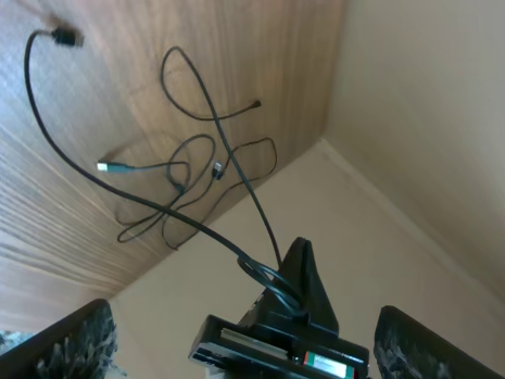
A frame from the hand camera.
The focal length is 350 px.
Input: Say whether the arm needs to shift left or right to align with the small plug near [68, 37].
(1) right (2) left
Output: (2)
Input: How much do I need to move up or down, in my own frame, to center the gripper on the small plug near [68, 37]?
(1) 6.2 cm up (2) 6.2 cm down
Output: (1)
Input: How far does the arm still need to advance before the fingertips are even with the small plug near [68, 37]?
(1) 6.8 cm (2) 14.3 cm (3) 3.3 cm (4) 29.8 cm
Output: (4)
